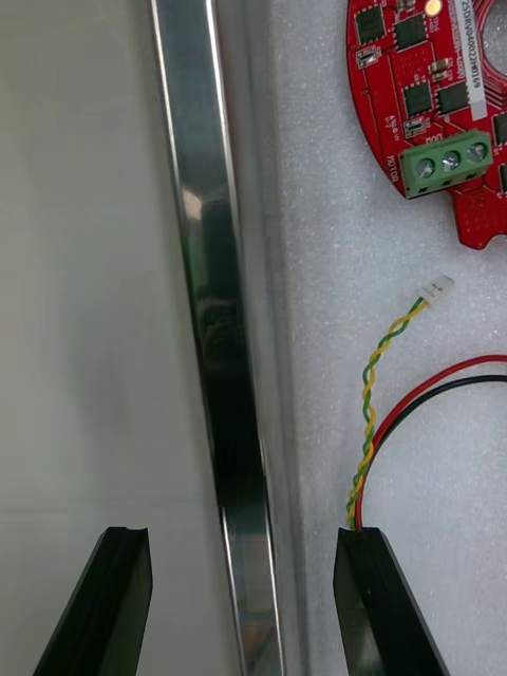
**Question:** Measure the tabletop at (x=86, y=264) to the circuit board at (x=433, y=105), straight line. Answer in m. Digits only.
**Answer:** 0.093

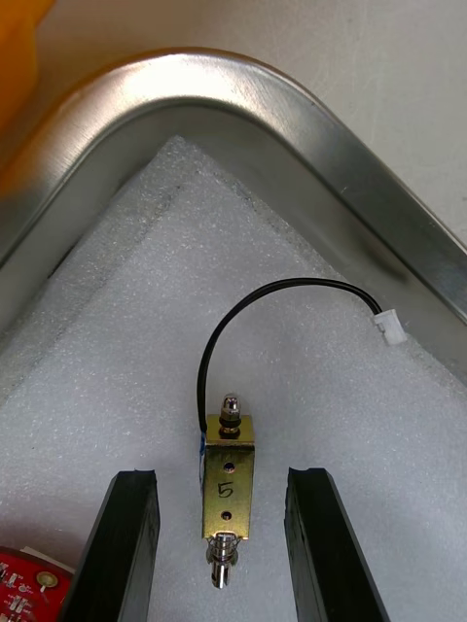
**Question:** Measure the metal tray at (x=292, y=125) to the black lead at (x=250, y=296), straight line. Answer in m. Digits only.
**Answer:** 0.048

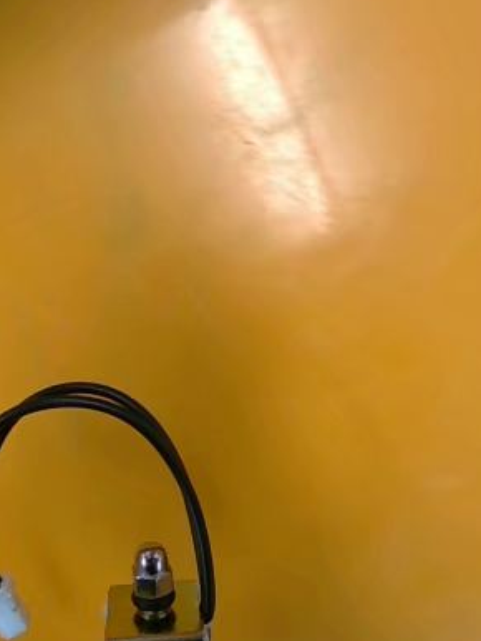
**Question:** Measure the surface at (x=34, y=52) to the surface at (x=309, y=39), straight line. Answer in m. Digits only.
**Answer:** 0.049

